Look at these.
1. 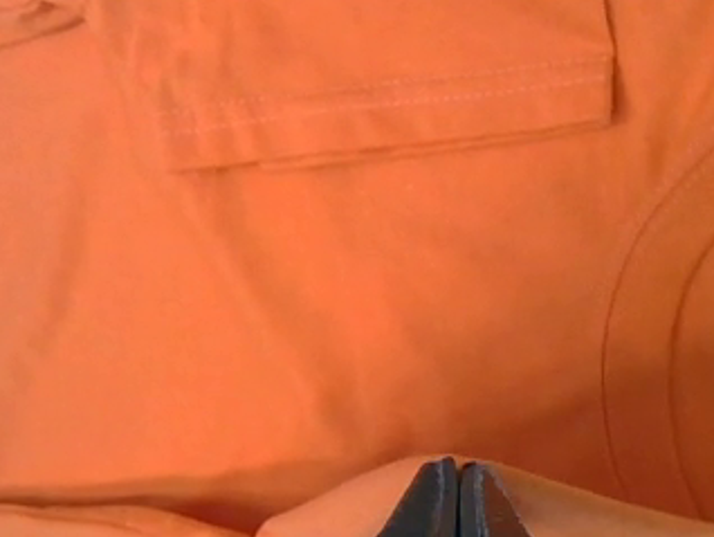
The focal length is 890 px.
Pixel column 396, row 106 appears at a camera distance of 11 inches.
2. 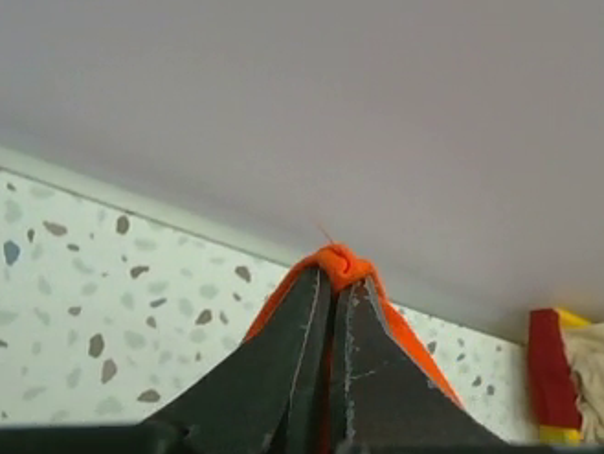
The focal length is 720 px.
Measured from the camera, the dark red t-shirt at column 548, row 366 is 34 inches away.
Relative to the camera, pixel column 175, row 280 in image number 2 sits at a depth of 27 inches.
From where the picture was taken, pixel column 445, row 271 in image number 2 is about 33 inches away.
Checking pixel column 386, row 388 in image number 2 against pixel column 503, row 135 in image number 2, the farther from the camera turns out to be pixel column 503, row 135 in image number 2.
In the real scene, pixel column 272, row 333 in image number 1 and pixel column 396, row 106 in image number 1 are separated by 4 inches, point to point.
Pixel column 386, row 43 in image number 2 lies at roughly 22 inches from the camera.
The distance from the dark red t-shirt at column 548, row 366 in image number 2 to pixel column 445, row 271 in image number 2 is 7 inches.
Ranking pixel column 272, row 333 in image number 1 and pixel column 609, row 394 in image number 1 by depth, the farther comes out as pixel column 272, row 333 in image number 1.
